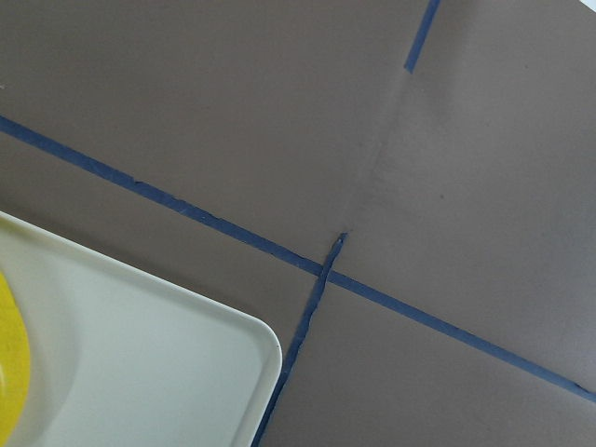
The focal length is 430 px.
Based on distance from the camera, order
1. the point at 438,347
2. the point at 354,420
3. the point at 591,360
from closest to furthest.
the point at 354,420 → the point at 438,347 → the point at 591,360

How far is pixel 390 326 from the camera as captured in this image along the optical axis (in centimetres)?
37.5

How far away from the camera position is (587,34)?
482 mm

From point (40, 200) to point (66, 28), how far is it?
13.1 centimetres

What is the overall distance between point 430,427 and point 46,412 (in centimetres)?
30.2

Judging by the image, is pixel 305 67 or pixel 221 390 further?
pixel 305 67

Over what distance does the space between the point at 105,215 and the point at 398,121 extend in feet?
0.857

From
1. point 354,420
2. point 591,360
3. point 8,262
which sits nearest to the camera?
point 8,262

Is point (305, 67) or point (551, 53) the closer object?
point (305, 67)

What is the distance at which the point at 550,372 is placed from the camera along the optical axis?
42.0 cm

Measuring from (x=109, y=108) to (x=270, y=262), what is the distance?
169 mm

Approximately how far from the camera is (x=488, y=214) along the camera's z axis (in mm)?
417

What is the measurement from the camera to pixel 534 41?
1.498ft

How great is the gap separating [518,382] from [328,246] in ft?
0.748

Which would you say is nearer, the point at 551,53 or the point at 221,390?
the point at 221,390

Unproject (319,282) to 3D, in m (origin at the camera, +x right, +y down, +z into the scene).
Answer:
(0.018, 0.047, 0.360)

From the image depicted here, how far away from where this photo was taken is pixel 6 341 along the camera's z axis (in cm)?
26.6

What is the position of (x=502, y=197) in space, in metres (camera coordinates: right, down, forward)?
(0.199, -0.028, 0.423)

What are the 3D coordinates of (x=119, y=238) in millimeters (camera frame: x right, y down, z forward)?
(-131, 9, 317)

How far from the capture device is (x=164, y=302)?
1.049ft

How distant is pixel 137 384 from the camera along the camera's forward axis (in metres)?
0.309

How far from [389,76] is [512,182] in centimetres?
16.2

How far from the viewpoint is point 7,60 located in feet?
1.008
